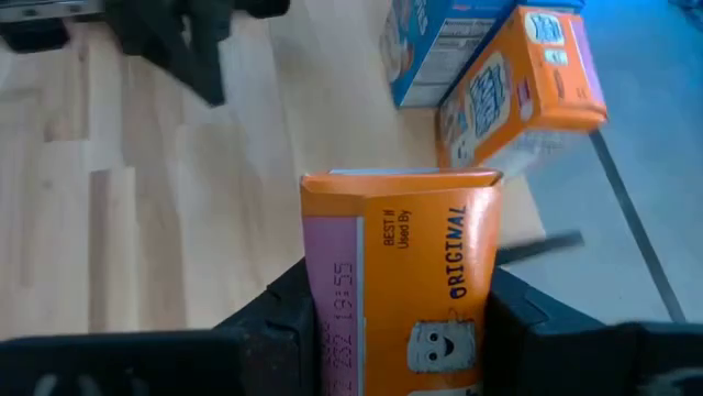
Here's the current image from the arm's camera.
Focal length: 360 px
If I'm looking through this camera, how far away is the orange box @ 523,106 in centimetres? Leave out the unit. 19.6
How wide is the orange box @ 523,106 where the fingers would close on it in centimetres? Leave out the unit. 11.4
